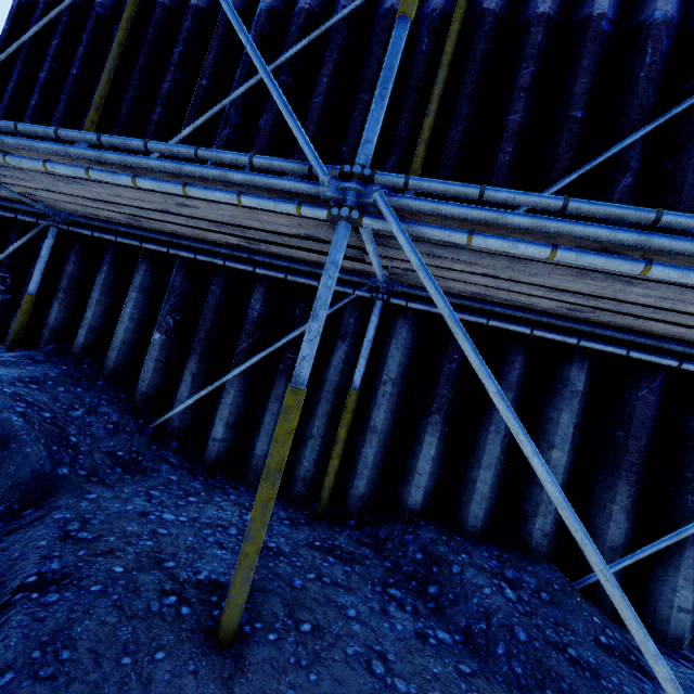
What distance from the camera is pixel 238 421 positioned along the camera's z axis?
11.6ft

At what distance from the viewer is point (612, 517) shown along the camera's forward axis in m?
2.69

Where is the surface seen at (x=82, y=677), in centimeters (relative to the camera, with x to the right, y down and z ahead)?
(-99, 124, 130)

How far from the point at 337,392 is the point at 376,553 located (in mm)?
1355

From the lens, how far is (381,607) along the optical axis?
6.88 feet

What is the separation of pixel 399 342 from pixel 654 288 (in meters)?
1.79

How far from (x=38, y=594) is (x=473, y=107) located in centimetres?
474

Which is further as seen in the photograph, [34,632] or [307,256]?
[307,256]

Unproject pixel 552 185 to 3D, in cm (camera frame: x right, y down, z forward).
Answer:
(184, -144, 310)

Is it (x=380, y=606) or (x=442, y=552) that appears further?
(x=442, y=552)

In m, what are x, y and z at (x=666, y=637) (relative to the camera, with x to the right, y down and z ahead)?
(2.33, 2.12, 2.54)

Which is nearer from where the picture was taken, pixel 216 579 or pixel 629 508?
pixel 216 579

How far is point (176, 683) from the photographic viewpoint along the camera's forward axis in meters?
1.37

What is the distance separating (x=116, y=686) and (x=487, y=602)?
202 cm

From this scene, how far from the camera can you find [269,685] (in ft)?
4.75

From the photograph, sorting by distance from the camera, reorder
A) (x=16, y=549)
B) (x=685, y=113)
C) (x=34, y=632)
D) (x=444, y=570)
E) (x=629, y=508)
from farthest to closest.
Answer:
(x=685, y=113) > (x=629, y=508) > (x=444, y=570) > (x=16, y=549) > (x=34, y=632)

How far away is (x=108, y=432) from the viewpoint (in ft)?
10.6

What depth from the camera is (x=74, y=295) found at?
4152mm

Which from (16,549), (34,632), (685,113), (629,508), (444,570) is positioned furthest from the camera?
(685,113)

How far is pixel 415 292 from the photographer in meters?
3.10

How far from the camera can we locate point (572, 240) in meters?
1.64

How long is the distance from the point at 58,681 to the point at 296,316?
272cm

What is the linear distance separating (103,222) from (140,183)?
99.7 inches
